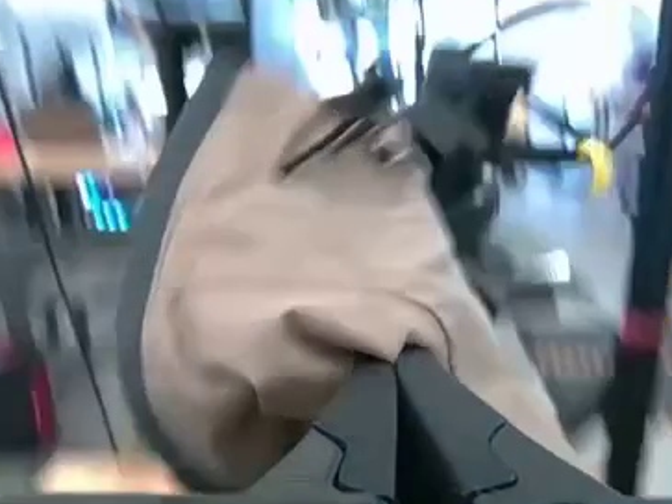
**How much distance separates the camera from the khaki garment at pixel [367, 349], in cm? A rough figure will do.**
10 centimetres

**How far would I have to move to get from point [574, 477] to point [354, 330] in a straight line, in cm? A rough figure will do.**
5 centimetres

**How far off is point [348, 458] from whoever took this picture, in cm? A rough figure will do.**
6 centimetres

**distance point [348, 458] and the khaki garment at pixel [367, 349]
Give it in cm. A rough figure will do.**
4 centimetres

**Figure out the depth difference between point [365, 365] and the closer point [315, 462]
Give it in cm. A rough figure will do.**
3 centimetres

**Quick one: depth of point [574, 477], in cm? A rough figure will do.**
6 centimetres

